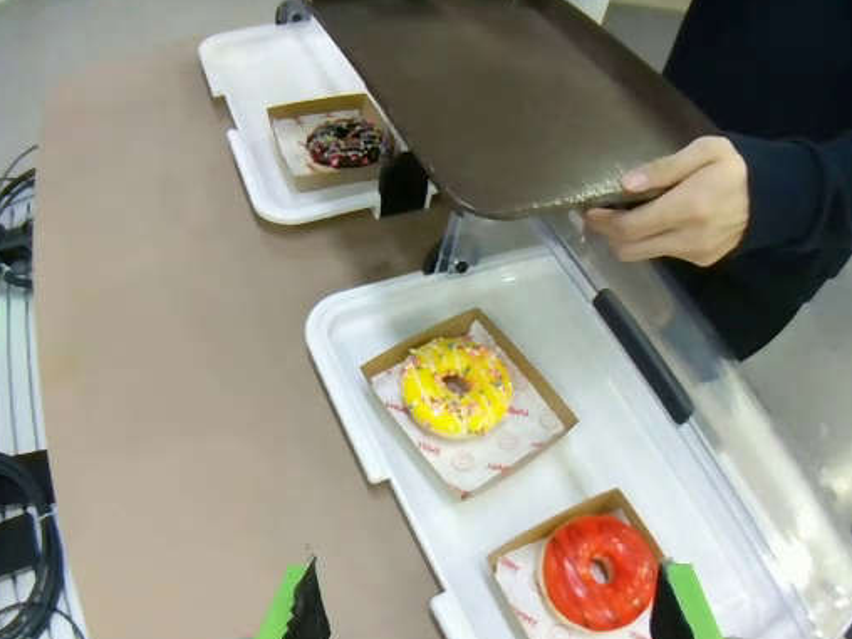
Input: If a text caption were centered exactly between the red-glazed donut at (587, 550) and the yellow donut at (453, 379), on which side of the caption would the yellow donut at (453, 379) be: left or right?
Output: Left.
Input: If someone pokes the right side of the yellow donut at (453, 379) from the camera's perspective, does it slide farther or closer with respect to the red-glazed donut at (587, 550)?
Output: Farther.
